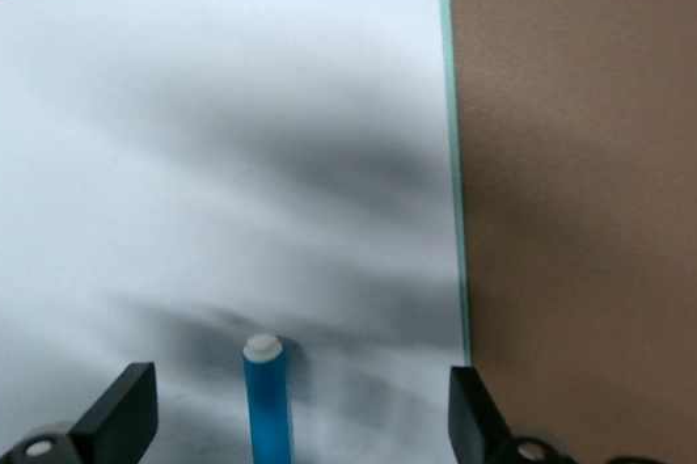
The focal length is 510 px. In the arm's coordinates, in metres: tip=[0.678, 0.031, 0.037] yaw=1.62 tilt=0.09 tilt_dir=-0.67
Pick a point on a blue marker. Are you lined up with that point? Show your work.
Blue marker: at (266, 422)
Spot straight below the gripper: (318, 326)
Offset right in the picture ≈ -0.021 m
Offset up in the picture ≈ -0.035 m
Picture right, in the arm's axes = (cos(yaw), sin(yaw)) = (cos(1.62), sin(1.62)) = (-0.049, 0.999)
Picture up, in the arm's axes = (-sin(yaw), cos(yaw)) = (-0.999, -0.049)
Move = offset right * picture right + offset up * picture up = -0.021 * (-0.049, 0.999) + (-0.035) * (-0.999, -0.049) = (0.036, -0.019) m
Goal = tip + move = (0.678, 0.031) + (0.036, -0.019) = (0.714, 0.012) m
Distance to move = sqrt(0.036^2 + (-0.019)^2) = 0.041 m
Lined up (within 0.02 m)? 0.041 >= 0.02, so no
